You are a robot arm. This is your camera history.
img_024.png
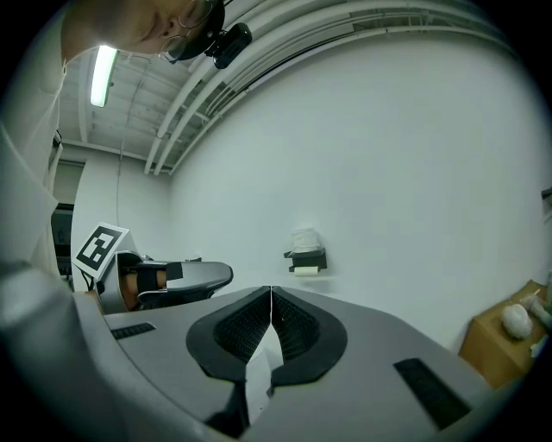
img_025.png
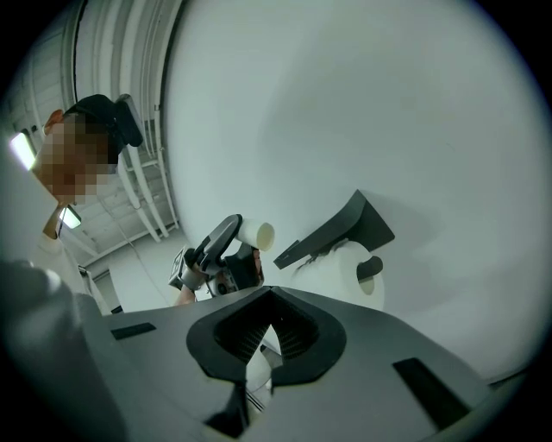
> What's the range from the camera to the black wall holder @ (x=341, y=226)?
12.4 cm
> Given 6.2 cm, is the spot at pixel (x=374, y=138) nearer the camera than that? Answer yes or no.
no
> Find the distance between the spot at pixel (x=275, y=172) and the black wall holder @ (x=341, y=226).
18.9 cm
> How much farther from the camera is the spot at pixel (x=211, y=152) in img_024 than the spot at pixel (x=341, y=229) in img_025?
104.4 cm
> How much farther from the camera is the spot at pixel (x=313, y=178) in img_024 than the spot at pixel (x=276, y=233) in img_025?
25.9 cm
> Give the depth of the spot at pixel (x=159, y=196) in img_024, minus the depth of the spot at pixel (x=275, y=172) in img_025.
147.7 cm
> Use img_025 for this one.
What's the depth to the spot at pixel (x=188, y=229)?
148.3 cm
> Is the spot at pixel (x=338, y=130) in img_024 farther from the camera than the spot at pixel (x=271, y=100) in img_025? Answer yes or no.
yes
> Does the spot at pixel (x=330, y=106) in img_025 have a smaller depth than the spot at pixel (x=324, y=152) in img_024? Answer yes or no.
yes
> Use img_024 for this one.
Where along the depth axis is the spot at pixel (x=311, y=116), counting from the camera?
61.9 cm
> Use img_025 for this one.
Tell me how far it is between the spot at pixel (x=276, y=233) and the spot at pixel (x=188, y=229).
159.1 cm
